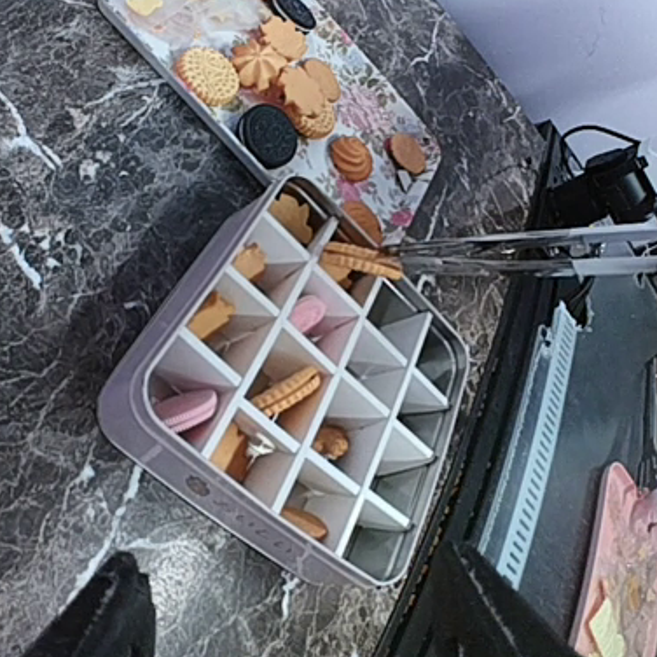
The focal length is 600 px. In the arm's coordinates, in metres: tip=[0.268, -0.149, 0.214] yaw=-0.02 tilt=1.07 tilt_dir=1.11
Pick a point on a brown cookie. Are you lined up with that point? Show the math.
Brown cookie: pixel (352, 156)
Where the gripper would land, going straight down: (21, 548)
Error right in the picture ≈ 0.205 m
Error up in the picture ≈ 0.297 m
Picture right, in the arm's axes = (cos(yaw), sin(yaw)) = (cos(-0.02), sin(-0.02)) = (1.000, -0.020)
Picture up, in the arm's axes = (-sin(yaw), cos(yaw)) = (0.020, 1.000)
Move = error right · picture right + error up · picture up = 0.205 · (1.000, -0.020) + 0.297 · (0.020, 1.000) = (0.211, 0.293) m
New position = tip + move = (0.268, -0.149) + (0.211, 0.293) = (0.479, 0.144) m
Distance to move = √(0.211² + 0.293²) = 0.361 m
Lined up (within 0.02 m)? 0.361 ≥ 0.02, so no
